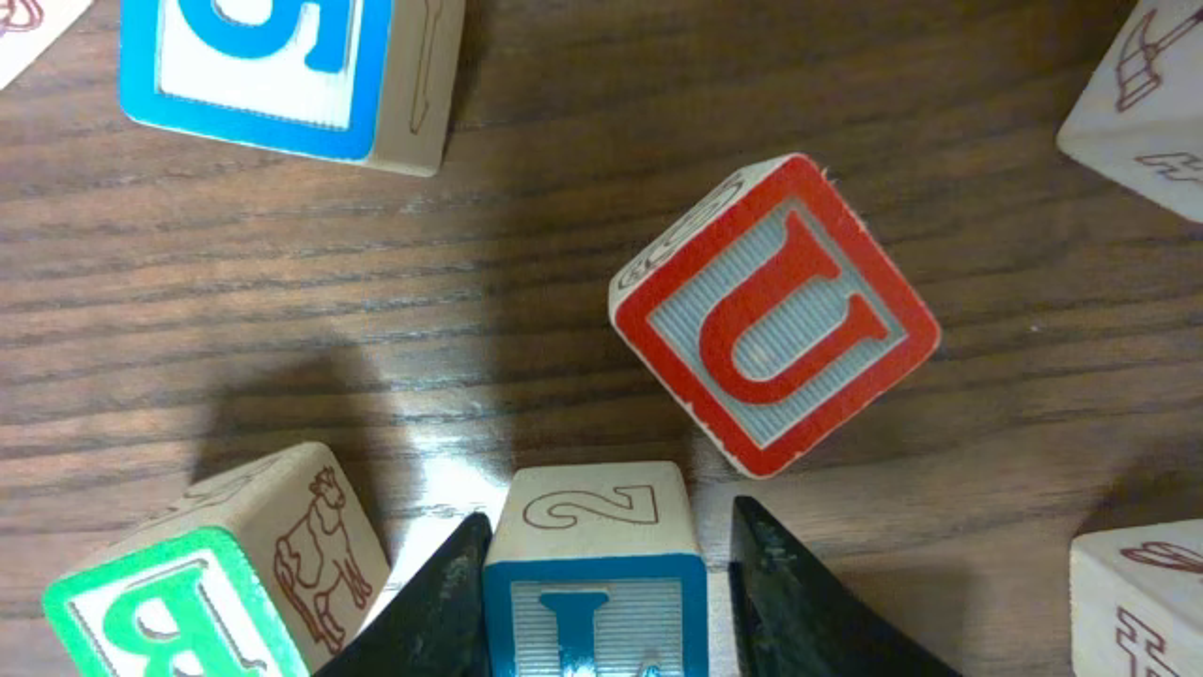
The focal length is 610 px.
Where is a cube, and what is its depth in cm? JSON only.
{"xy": [771, 316], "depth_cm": 7.3}
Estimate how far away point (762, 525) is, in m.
0.081
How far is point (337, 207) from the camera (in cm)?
10.2
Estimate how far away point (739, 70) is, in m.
0.097
